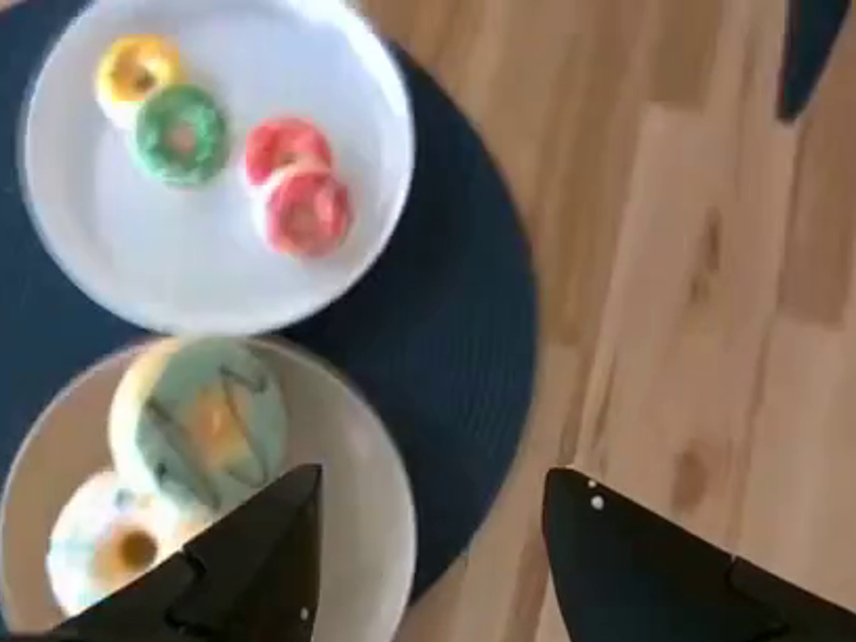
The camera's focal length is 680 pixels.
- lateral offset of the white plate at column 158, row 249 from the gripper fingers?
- left: 0.126 meters
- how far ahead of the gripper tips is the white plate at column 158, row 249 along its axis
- 0.250 meters
